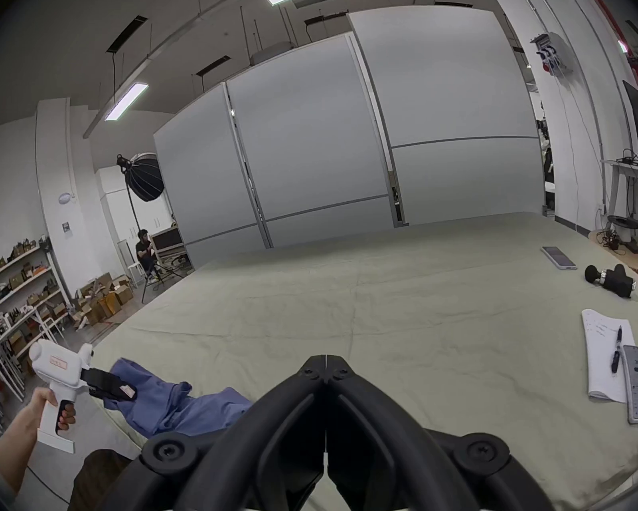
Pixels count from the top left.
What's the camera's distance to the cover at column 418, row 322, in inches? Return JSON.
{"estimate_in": 17.1}
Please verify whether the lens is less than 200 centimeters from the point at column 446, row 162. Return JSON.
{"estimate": true}
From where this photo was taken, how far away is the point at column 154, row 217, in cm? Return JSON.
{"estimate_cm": 570.8}
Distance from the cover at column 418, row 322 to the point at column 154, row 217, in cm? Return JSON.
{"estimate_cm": 754.2}
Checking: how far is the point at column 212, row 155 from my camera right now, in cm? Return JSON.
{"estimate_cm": 163.2}
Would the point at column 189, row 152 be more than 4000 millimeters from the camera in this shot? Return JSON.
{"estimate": false}
